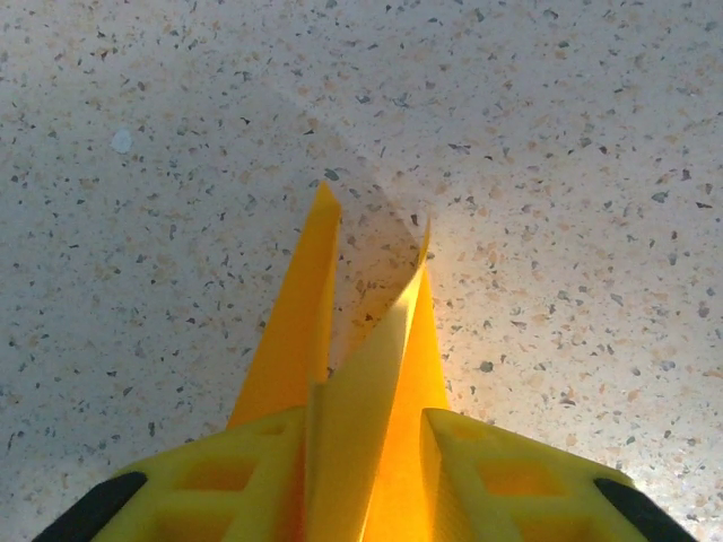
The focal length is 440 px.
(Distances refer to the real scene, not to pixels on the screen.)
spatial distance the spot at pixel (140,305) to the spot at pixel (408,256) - 8.7 cm.
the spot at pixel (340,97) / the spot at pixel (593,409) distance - 12.1 cm.
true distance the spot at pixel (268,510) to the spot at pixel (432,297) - 8.4 cm.
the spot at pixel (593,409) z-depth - 12.4 cm.
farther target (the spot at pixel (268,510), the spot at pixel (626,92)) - The spot at pixel (626,92).
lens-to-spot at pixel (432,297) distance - 13.2 cm.
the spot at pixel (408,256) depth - 13.3 cm.
